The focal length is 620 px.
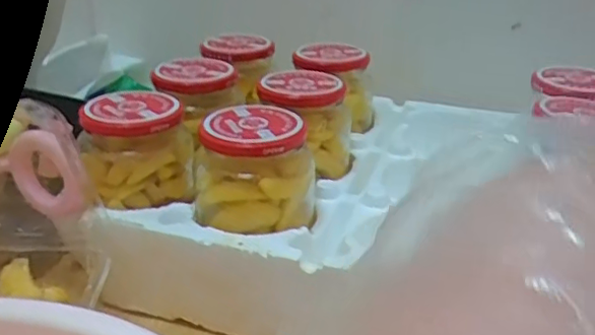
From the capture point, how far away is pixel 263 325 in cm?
41.1

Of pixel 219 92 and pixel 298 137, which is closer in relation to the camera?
pixel 298 137

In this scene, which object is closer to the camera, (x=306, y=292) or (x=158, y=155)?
(x=306, y=292)

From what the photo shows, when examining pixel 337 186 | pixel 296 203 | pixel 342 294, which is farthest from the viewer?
pixel 337 186

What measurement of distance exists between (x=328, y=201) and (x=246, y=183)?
8.6 cm

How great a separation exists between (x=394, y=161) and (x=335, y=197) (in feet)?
0.28

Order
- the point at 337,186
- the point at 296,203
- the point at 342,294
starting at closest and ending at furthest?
the point at 342,294
the point at 296,203
the point at 337,186

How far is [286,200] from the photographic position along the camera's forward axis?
412 millimetres

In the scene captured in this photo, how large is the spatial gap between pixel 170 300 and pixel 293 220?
103 mm

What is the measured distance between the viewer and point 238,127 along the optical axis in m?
0.41

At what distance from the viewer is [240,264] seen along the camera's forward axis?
394 mm

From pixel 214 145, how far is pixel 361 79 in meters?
0.23

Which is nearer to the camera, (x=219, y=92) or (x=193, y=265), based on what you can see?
(x=193, y=265)

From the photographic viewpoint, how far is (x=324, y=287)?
38.0 cm

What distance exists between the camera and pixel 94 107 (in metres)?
0.44

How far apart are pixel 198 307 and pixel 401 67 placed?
1.072 feet

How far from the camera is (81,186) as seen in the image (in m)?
0.42

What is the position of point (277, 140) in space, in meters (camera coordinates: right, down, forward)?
(-0.012, -0.017, 0.389)

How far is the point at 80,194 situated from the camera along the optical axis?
42.9 cm

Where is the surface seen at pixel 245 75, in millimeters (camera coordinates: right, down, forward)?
(-49, -85, 576)

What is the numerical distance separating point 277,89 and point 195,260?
0.15 m

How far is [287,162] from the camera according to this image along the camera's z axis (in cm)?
41.2

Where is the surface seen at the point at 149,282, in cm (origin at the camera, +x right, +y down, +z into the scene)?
(-10.2, 8.0, 42.7)
